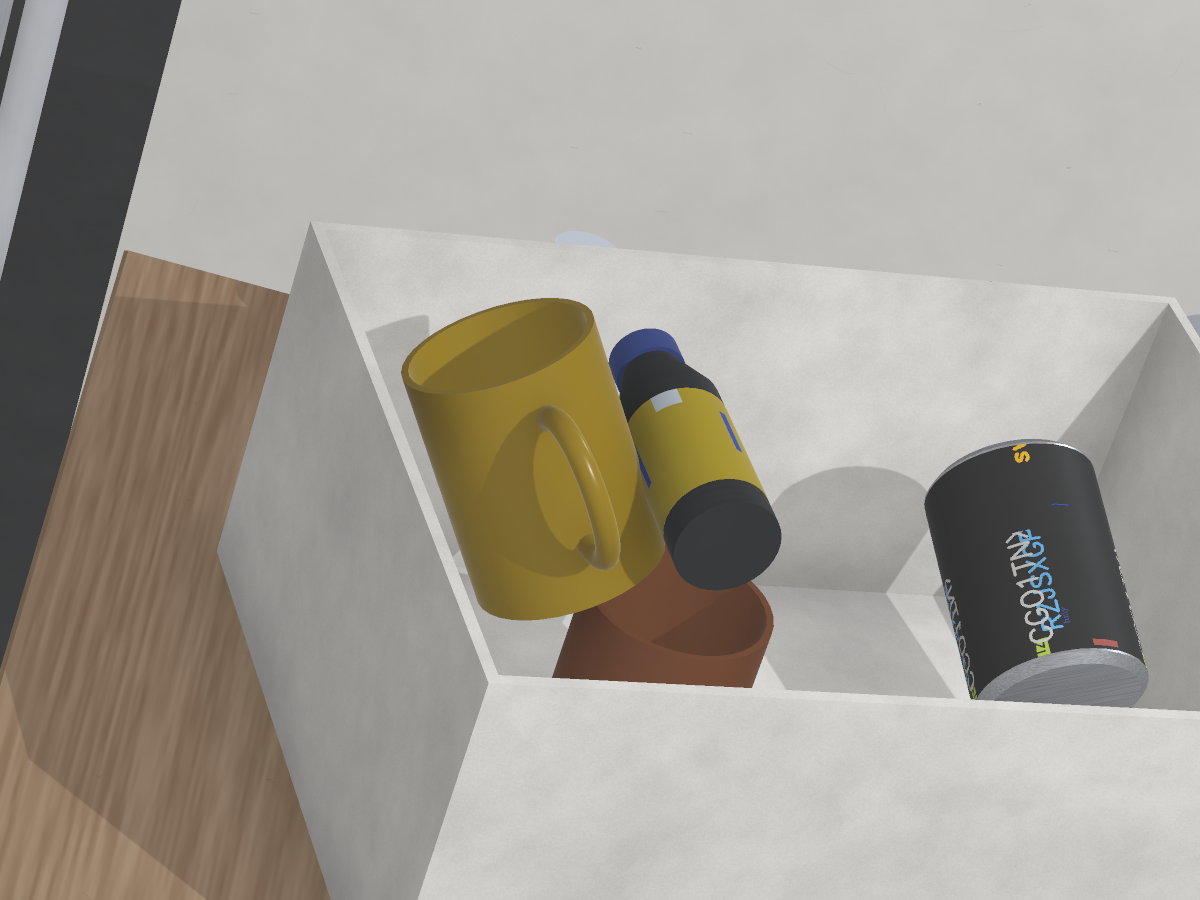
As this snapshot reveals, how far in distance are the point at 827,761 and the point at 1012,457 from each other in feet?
0.839

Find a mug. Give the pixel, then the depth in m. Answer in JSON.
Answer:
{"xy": [533, 458], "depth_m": 1.858}

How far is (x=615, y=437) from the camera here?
1.879 meters

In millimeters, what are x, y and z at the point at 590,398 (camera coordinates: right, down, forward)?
(-4, -20, 1864)

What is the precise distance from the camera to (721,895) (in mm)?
1792

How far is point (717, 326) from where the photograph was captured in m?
2.008

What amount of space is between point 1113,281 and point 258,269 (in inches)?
18.57

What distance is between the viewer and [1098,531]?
6.468 ft

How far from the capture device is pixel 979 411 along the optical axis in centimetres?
207.6

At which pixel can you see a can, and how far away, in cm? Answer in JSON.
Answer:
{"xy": [1034, 578], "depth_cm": 194.6}

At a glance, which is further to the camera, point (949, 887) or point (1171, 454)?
point (1171, 454)

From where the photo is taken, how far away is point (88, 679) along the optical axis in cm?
191.8

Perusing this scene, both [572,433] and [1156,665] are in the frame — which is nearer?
[572,433]

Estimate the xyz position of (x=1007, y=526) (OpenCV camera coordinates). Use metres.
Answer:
(0.169, 0.032, 1.961)

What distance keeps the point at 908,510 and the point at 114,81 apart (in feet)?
6.286

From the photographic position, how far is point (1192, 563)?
79.98 inches

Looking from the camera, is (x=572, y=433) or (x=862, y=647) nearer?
(x=572, y=433)

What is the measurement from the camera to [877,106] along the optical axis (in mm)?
2534

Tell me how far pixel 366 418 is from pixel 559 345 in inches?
4.27
